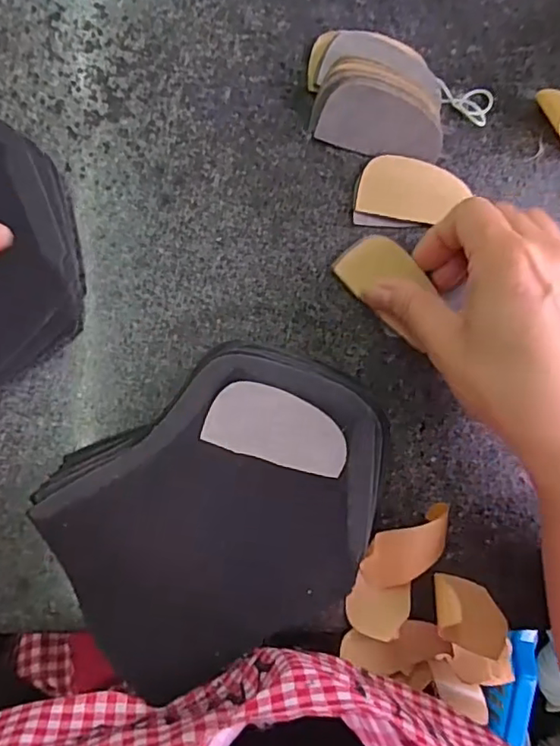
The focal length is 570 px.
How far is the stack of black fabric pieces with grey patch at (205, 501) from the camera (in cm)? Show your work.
Opposite edges: (73, 591), (382, 430)
Physical size ≈ 17.8 cm
Apparent size = sqrt((382 - 73)^2 + (591 - 430)^2) = 348 px
Depth = focal length * physical size / apparent size = 570 * 17.8 / 348 = 29.2 cm
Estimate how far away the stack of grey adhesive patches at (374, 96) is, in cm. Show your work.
Opposite edges: (307, 87), (440, 88)
Physical size ≈ 7.4 cm
Apparent size = sqrt((440 - 307)^2 + (88 - 87)^2) = 133 px
Depth = focal length * physical size / apparent size = 570 * 7.4 / 133 = 31.7 cm
